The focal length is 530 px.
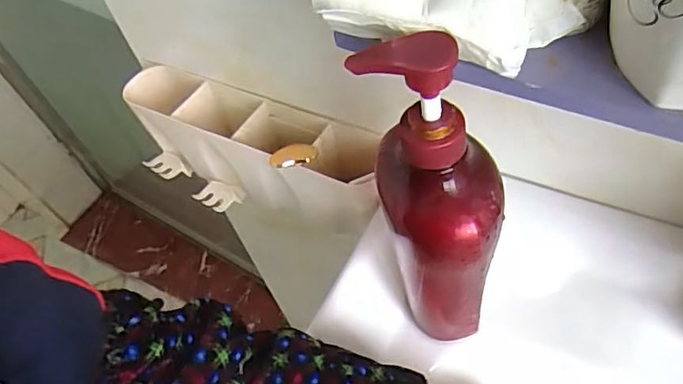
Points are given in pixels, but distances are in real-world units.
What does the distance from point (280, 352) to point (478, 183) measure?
0.513ft

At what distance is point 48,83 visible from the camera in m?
1.292

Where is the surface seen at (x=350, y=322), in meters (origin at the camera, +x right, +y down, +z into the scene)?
(0.008, 0.103, 0.434)

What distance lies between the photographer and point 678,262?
15.83 inches

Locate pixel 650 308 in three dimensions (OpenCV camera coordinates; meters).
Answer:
(0.250, 0.095, 0.414)

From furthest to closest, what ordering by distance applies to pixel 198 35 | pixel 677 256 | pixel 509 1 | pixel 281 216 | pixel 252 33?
pixel 281 216, pixel 198 35, pixel 252 33, pixel 677 256, pixel 509 1

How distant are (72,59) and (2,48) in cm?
17.6

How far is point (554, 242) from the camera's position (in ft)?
1.447

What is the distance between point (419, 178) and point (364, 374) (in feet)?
0.460

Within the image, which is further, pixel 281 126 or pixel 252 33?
pixel 281 126

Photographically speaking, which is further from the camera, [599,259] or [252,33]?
[252,33]

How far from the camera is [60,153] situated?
1523 millimetres

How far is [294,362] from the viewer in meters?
0.327

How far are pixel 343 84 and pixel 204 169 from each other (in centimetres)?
23.0

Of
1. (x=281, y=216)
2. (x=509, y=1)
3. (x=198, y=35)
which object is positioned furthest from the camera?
(x=281, y=216)

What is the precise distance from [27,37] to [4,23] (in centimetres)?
5.0

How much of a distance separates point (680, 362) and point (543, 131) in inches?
8.35

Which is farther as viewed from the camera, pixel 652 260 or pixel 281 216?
pixel 281 216

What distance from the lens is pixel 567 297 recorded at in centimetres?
43.8

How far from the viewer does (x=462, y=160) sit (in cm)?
28.2

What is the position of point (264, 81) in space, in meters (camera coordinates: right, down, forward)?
(-0.076, -0.111, 0.541)

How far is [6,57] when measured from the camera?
1.263m

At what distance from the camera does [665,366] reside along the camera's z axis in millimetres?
407
